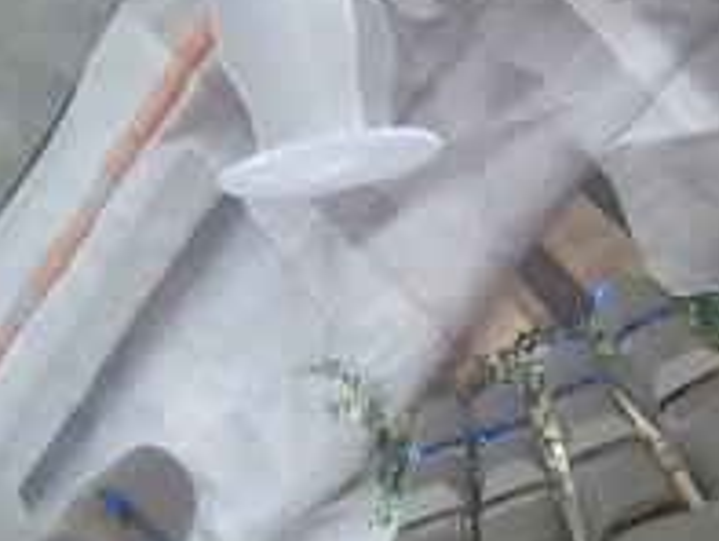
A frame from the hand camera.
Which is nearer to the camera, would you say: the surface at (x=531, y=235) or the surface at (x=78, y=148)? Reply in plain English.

Checking the surface at (x=531, y=235) against the surface at (x=78, y=148), the one with less depth is the surface at (x=531, y=235).

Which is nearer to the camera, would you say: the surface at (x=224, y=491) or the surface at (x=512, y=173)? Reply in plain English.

Checking the surface at (x=224, y=491) against the surface at (x=512, y=173), the one with less depth is the surface at (x=512, y=173).

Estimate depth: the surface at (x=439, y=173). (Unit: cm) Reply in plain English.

From the viewpoint of this photo, the surface at (x=439, y=173) is 69.6 centimetres away.

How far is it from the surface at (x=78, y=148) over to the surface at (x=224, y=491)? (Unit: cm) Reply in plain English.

The surface at (x=78, y=148) and the surface at (x=224, y=491) are 42.6 centimetres apart.

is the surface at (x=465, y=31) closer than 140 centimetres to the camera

Yes.

